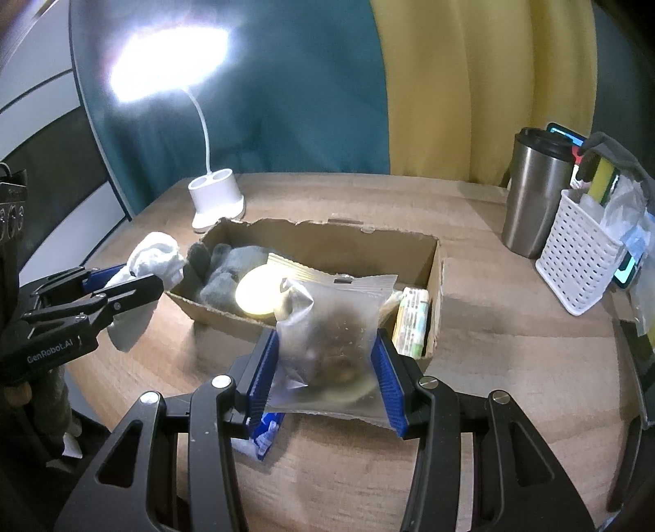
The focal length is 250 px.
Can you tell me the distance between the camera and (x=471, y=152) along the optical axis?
0.384 metres

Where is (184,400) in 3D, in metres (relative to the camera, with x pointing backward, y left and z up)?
(-0.068, 0.048, -0.046)

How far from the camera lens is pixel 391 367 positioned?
0.088 meters

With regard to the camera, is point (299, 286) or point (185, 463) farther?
point (185, 463)

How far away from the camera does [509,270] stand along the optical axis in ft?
0.858

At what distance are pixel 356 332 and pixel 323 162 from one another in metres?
0.472

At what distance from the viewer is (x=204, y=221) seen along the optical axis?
0.423 meters

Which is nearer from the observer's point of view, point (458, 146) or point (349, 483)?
point (349, 483)

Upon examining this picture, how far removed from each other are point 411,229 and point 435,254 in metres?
0.135

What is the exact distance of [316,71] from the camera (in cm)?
35.5

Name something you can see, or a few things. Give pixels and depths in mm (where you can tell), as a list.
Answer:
- open cardboard box (319, 237): 267 mm
- small printed packet (414, 323): 181 mm
- lit white desk lamp (215, 201): 428 mm
- blue wrapper (264, 436): 164 mm
- clear snack bag (331, 335)
- steel tumbler (532, 192): 215 mm

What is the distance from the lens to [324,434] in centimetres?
17.4

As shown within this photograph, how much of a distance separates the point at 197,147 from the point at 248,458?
0.681 metres

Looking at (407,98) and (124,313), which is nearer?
(124,313)

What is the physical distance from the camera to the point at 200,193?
1.345 ft

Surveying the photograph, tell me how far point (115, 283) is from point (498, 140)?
59.2 cm

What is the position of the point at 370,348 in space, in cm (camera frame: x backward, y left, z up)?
(-11.7, -2.2, -3.9)

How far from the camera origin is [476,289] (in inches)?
9.94
